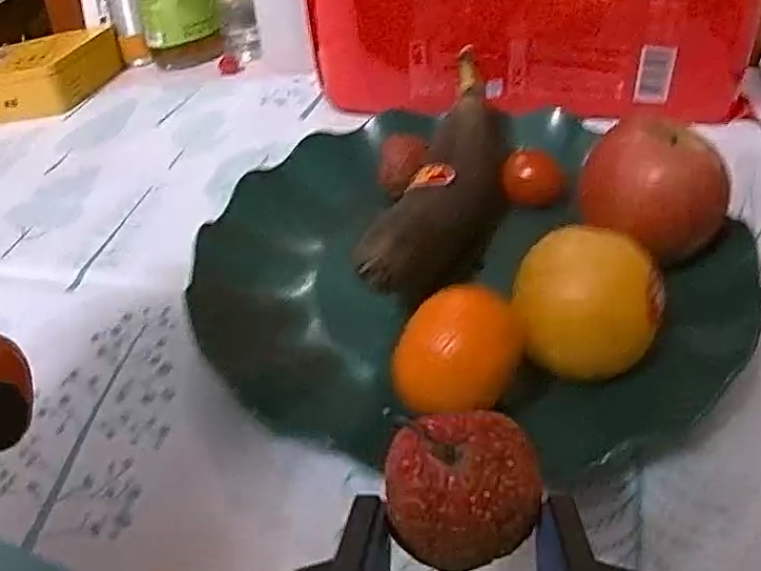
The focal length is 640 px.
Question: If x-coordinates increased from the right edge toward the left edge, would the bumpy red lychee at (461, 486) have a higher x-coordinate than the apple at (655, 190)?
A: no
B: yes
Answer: B

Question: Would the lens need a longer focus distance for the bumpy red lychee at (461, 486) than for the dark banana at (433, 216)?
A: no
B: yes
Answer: A

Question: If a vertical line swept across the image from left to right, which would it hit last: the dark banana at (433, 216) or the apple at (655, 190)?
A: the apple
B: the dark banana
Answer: A

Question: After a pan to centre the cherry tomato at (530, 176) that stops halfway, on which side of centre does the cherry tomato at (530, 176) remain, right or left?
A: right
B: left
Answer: A

